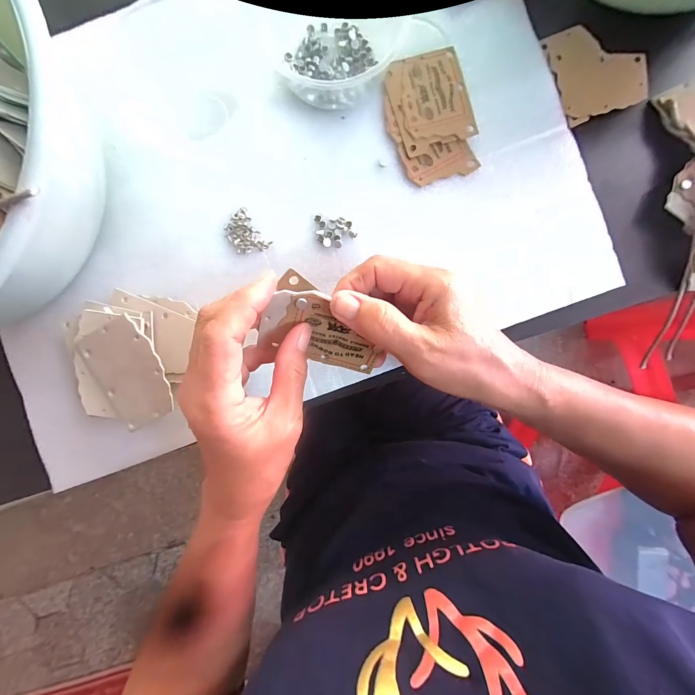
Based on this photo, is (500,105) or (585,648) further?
(500,105)

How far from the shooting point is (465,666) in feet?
0.51

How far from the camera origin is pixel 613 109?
261mm

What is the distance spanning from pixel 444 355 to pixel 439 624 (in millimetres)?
152

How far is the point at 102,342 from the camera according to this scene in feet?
0.81

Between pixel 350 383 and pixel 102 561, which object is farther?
pixel 102 561

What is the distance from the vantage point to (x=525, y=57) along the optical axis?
25.7 centimetres

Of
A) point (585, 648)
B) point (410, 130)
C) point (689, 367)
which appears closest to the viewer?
point (585, 648)

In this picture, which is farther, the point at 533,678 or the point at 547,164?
the point at 547,164

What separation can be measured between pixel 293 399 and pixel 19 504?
1443mm

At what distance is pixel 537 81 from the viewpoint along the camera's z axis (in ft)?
0.85

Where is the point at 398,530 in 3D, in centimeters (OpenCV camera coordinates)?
(4.2, 15.2, 25.5)

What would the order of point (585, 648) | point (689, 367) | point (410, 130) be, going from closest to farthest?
point (585, 648) < point (410, 130) < point (689, 367)

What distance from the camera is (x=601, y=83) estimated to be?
0.27m

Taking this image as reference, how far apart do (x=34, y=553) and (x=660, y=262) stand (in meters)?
1.73

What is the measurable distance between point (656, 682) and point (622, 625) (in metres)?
0.02

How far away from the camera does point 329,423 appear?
0.44 meters

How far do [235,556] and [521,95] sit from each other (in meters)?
0.42

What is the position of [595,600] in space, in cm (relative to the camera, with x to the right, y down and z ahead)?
(12.6, 12.8, 15.6)

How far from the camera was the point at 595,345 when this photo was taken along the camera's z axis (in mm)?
960

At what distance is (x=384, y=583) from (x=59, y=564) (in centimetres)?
143.5

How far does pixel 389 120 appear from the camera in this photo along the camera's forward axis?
25.8 cm

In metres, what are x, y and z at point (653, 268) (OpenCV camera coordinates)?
(0.265, -0.069, 0.268)
